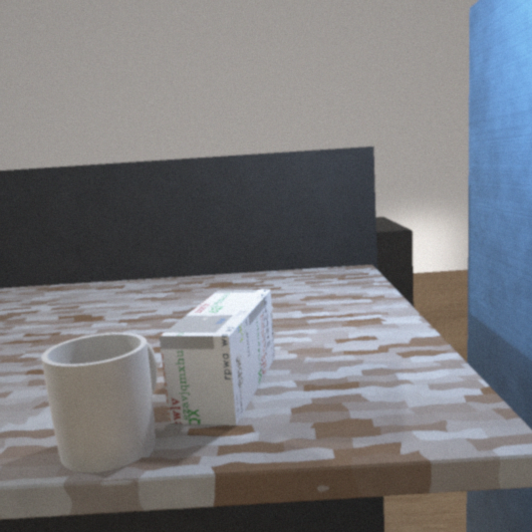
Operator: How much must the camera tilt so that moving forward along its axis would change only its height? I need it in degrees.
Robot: 80 degrees.
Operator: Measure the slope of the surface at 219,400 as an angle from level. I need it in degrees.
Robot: 90 degrees.
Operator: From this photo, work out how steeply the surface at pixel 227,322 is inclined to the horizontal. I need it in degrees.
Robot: 0 degrees.
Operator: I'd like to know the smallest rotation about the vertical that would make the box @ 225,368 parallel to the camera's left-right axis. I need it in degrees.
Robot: 78 degrees.
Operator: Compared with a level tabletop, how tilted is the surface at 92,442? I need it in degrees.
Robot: 88 degrees.
